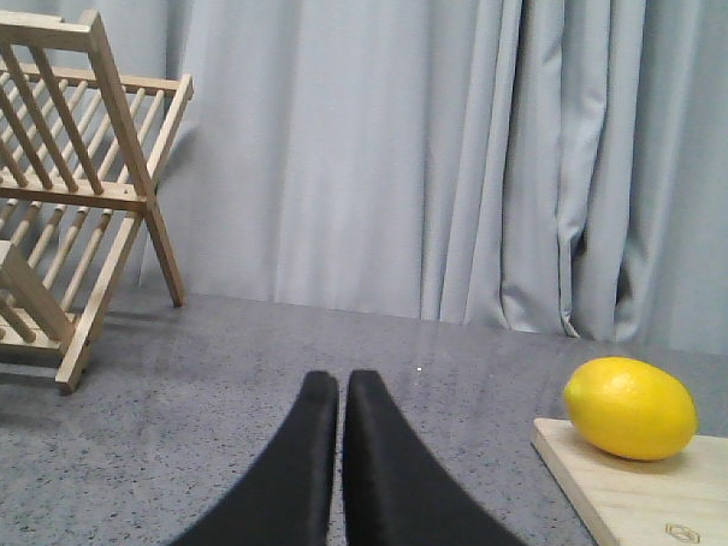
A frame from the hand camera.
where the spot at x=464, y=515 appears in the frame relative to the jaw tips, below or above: below
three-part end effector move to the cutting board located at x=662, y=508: 18.5 cm right, 19.0 cm down, 16.8 cm forward
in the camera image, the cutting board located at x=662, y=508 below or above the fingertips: below
